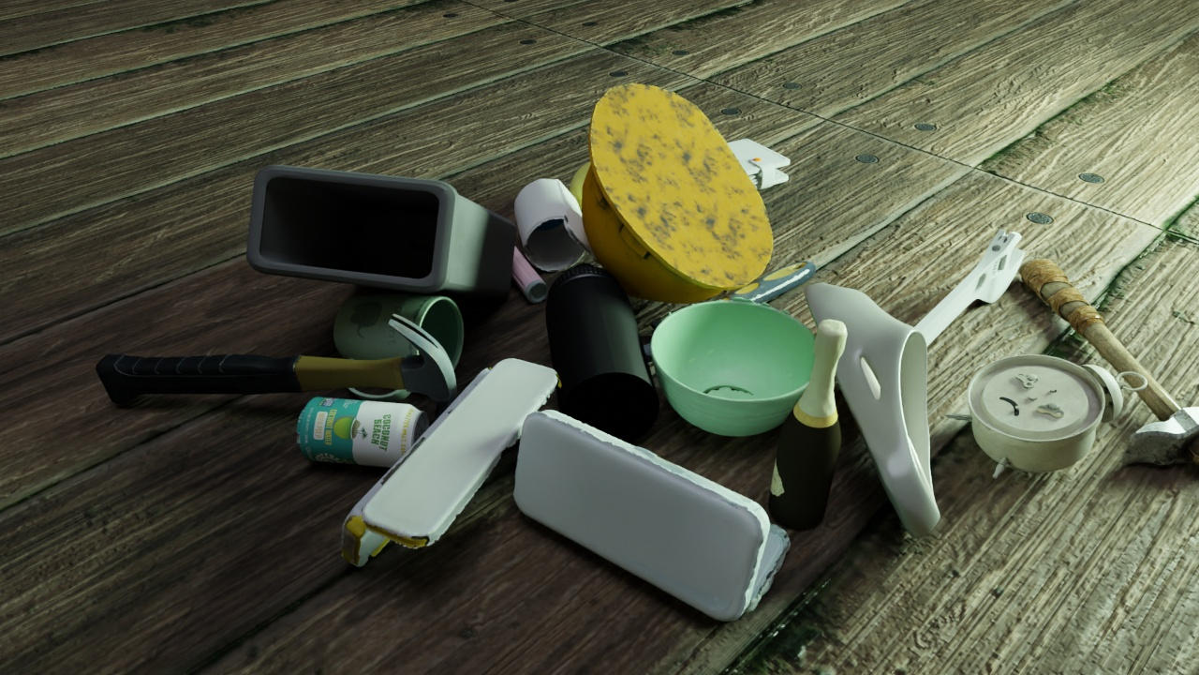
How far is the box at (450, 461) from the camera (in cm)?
68.5
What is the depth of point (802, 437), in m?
0.623
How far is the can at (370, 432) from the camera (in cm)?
73.4
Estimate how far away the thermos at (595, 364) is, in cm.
81.1
